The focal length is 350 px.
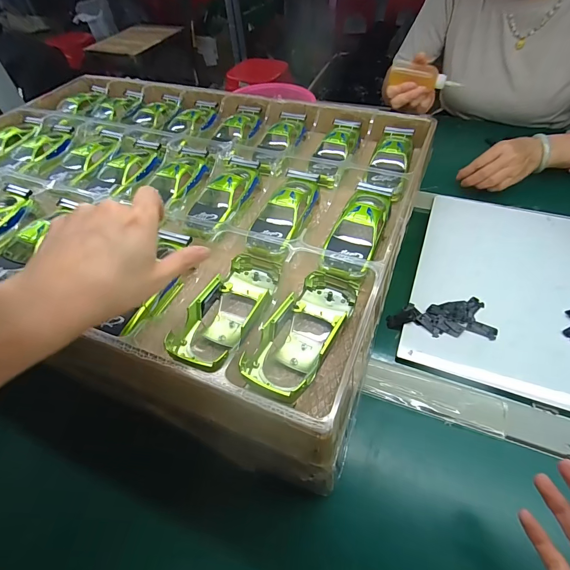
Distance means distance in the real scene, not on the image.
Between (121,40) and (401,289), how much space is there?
258.1 centimetres

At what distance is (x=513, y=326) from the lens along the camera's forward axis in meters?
0.43

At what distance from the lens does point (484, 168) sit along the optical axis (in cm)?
55.5

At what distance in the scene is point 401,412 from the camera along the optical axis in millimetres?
370

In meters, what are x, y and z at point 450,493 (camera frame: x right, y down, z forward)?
(0.155, 0.197, 0.326)

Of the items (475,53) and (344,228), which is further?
(475,53)

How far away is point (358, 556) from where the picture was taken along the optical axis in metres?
0.32

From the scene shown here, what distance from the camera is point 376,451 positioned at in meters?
0.35

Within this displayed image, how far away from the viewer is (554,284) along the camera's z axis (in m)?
0.46

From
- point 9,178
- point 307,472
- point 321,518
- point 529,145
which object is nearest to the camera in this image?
point 307,472

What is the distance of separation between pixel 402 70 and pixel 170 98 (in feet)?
1.31

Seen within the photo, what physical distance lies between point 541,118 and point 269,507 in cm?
84.2

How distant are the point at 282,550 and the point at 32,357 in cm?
29.9

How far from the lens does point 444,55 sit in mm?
746

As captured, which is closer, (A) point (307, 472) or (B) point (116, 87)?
(A) point (307, 472)

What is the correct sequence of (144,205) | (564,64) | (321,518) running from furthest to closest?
(564,64) → (321,518) → (144,205)

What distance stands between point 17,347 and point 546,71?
888mm

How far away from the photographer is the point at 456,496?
0.33 m

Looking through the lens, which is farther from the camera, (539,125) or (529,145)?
(539,125)

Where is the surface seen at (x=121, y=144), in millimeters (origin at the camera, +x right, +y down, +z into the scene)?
(-243, -208, 513)

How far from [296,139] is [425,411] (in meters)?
0.40

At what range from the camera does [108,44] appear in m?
2.15

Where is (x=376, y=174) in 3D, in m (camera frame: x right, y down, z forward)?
(0.116, -0.139, 0.437)
